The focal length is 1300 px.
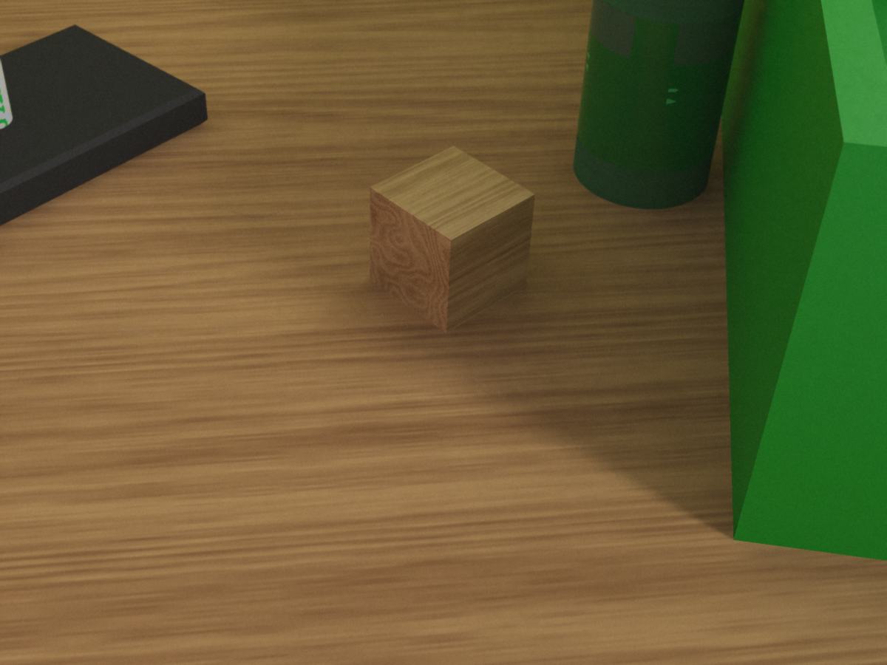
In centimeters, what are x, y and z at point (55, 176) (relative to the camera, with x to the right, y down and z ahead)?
(-12.9, -5.2, 43.1)

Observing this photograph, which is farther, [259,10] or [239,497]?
[259,10]

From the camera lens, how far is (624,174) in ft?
1.437

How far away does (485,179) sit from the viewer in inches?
15.45

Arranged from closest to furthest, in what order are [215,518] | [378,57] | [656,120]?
[215,518] < [656,120] < [378,57]

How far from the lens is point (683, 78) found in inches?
16.22

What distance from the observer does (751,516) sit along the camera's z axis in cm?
32.7

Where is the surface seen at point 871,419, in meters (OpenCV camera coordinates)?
(0.099, 0.020, 0.301)

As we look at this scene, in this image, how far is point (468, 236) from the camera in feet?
1.226

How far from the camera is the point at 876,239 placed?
269 mm

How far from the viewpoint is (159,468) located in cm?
34.5

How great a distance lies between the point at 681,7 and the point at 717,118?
5.1 centimetres

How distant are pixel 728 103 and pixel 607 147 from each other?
0.066m

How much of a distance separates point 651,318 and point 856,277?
127 mm

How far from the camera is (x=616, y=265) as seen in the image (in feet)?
1.378

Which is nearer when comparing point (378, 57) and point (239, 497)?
point (239, 497)

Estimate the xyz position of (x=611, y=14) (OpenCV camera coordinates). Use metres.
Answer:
(0.053, -0.100, 0.408)

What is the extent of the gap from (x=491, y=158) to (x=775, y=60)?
0.126 meters

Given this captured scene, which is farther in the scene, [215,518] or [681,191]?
[681,191]

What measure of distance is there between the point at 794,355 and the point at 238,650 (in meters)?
0.145

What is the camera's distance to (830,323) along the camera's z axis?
0.934 ft

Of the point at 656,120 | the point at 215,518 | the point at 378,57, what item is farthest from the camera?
the point at 378,57

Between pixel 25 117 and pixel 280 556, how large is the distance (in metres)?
0.207
